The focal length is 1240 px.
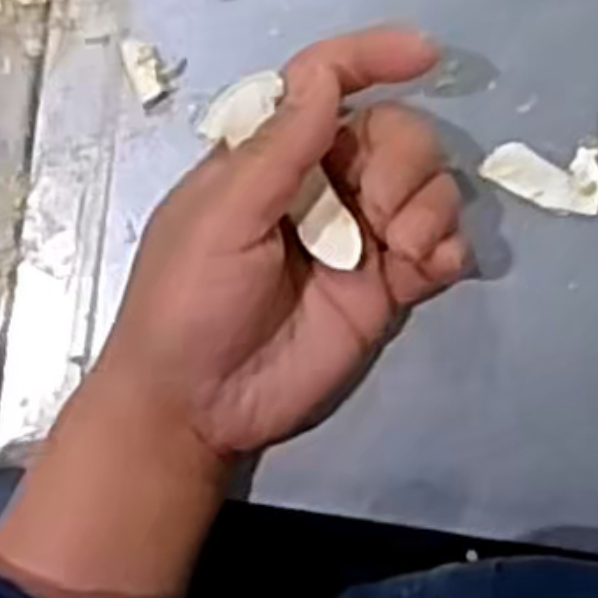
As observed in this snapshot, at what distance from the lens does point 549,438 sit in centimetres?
44.7

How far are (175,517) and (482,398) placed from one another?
0.118 meters

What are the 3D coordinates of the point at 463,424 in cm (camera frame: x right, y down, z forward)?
(5.8, 4.5, 44.8)

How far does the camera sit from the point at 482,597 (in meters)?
0.406

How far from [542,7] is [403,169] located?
0.098 m

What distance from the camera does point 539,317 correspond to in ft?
1.453

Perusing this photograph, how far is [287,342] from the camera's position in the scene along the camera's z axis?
41.2cm

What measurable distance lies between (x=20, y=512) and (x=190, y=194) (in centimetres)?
12.1

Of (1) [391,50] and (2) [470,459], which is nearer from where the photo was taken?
(1) [391,50]

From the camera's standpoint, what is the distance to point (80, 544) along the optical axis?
0.392m

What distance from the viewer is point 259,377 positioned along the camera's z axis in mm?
408

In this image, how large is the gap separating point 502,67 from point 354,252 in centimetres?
9.0

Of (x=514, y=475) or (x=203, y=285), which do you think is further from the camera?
(x=514, y=475)

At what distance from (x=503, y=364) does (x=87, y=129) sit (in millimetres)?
171

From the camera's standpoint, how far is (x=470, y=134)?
0.441 meters

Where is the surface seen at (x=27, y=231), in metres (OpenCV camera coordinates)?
(-0.099, -0.025, 0.447)

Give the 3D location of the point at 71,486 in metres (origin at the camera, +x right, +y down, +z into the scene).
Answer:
(-0.074, 0.061, 0.401)

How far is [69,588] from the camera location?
0.387 metres

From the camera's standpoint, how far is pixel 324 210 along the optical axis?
0.407 m
